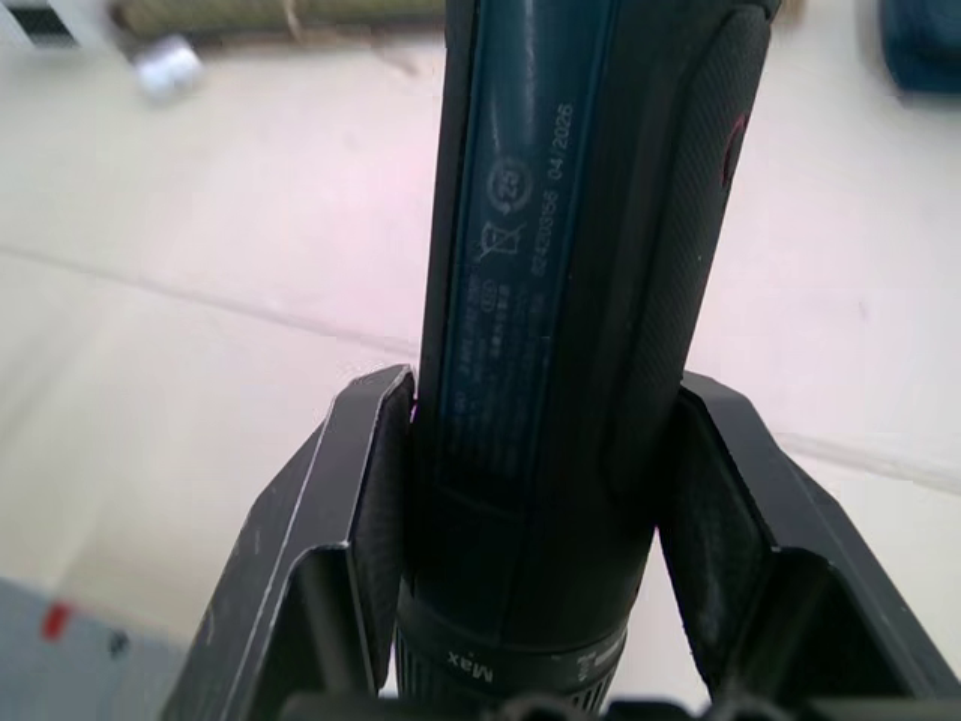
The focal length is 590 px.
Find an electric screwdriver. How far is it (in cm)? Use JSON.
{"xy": [595, 119], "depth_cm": 5.7}
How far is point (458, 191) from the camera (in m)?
0.07
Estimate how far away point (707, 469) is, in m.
0.07
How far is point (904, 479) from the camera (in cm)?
21.0
